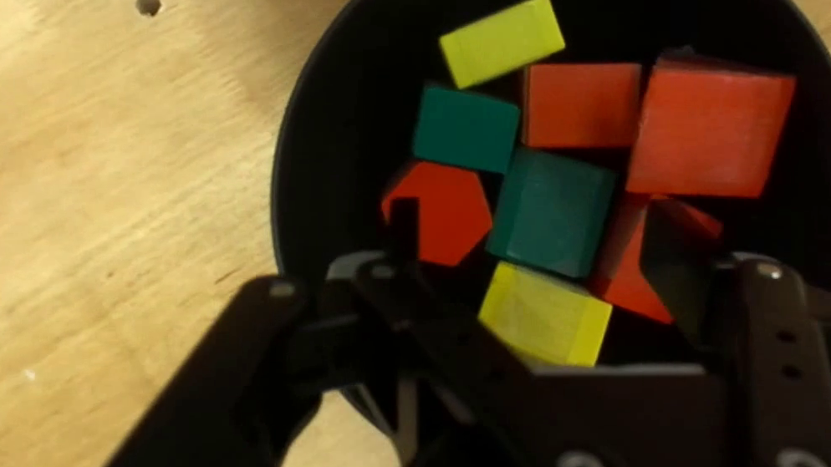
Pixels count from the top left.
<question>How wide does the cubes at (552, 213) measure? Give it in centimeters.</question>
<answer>roughly 3.7 centimeters</answer>
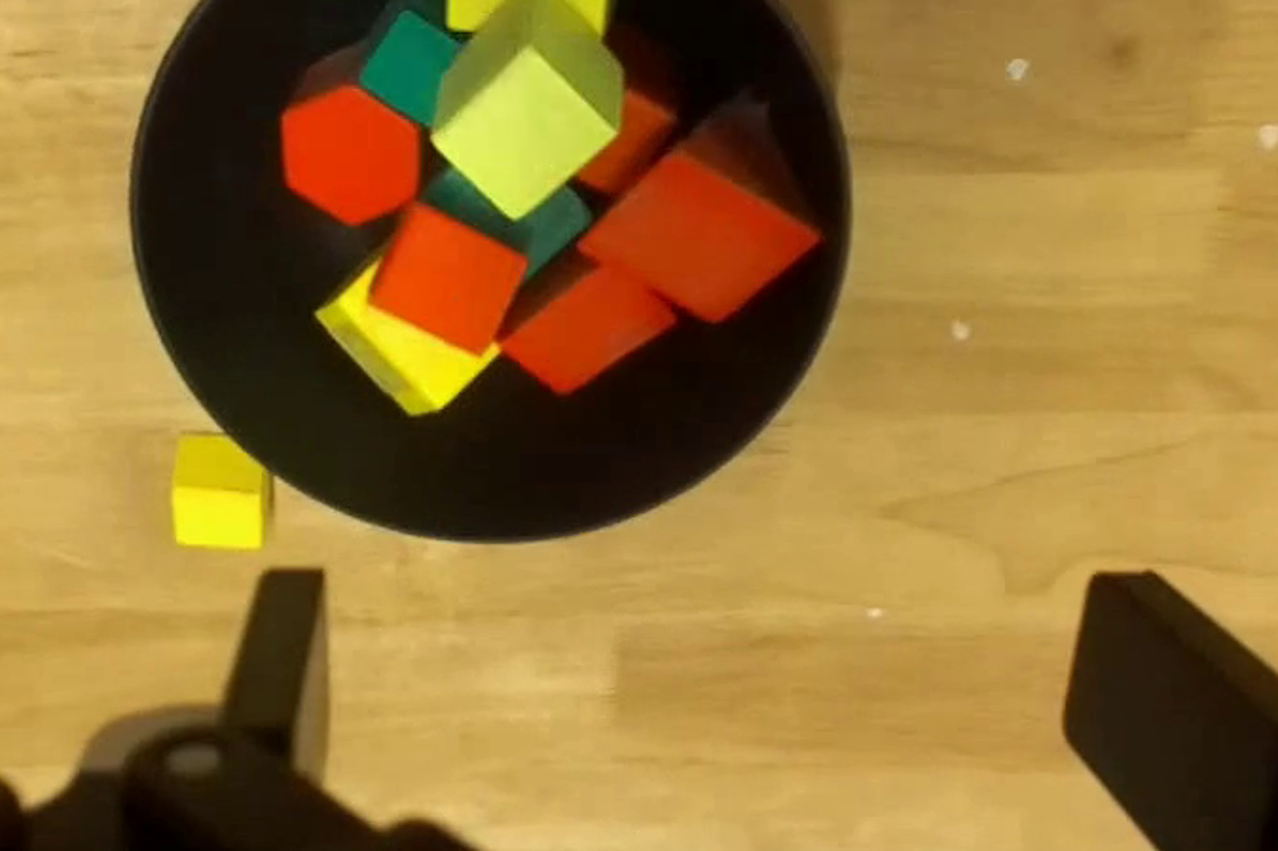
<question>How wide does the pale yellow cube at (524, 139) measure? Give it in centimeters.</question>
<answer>roughly 4.4 centimeters</answer>
